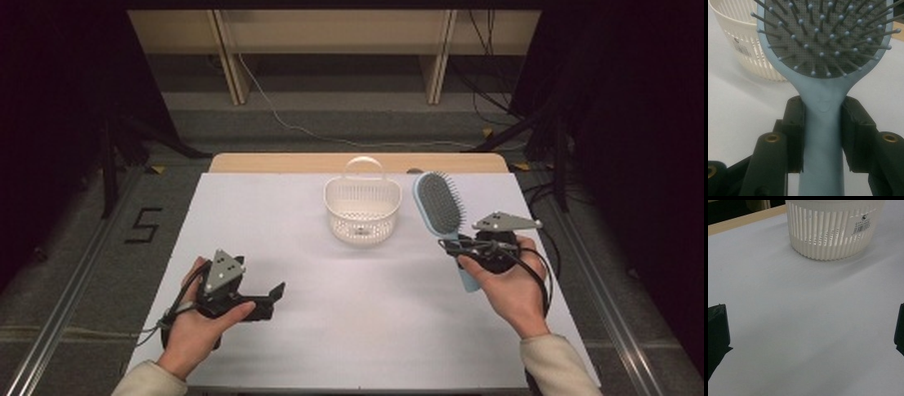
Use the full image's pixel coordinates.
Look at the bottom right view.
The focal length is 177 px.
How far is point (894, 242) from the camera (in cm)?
32.7
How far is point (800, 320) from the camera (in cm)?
21.7
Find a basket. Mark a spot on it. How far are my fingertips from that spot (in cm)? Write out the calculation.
Where the fingertips would meet: at (813, 308), depth ≈ 11.2 cm
Basket: at (830, 231), depth ≈ 24.8 cm
Ahead = object depth - fingertip depth = 24.8 - 11.2 = 13.6 cm
Right of the fingertips ≈ 3.7 cm
Down from the fingertips ≈ -10.0 cm
Total distance = √(ahead² + right² + down²) = √(13.6² + 3.7² + (-10.0)²) = 17.3 cm
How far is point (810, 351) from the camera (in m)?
0.190
